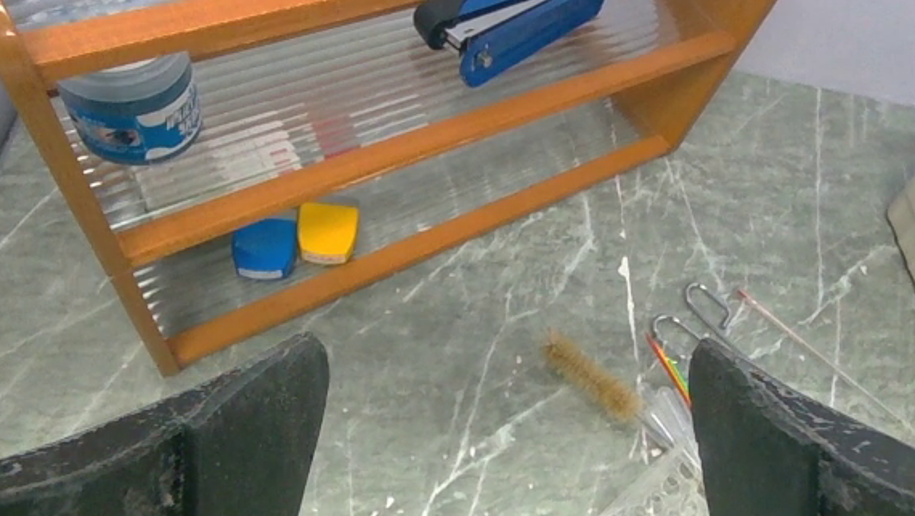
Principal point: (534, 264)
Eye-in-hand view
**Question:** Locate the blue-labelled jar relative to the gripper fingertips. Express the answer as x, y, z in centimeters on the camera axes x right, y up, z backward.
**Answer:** (-19.5, 9.8, -19.6)

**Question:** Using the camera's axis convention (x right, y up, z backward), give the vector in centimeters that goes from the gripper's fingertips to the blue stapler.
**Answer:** (-2.1, 18.8, -33.4)

